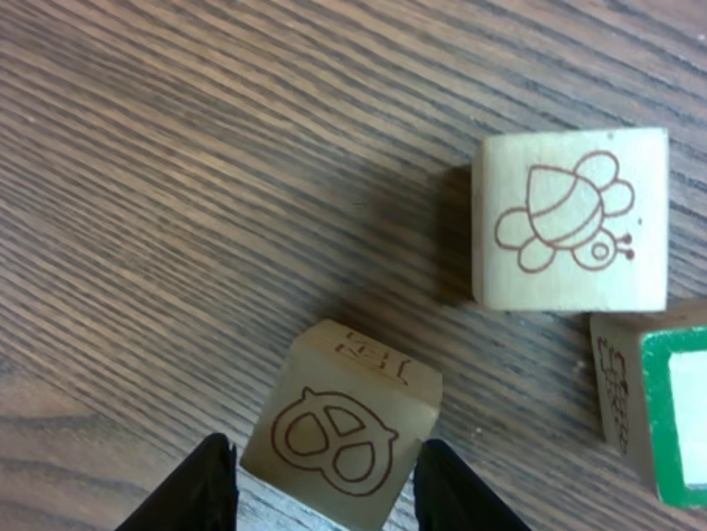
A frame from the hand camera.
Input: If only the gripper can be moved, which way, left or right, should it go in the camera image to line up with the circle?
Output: Right
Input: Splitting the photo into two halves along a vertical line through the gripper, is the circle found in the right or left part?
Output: Right
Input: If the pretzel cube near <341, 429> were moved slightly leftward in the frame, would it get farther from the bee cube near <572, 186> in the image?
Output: Yes
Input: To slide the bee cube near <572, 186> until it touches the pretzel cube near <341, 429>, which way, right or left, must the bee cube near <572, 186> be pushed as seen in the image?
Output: Left
